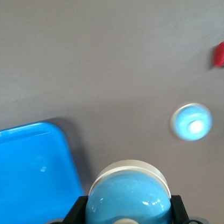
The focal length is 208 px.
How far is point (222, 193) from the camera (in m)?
0.403
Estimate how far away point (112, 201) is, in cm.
12.1
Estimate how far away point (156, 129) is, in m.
0.369
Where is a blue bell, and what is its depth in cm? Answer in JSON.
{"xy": [129, 208], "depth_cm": 11.9}
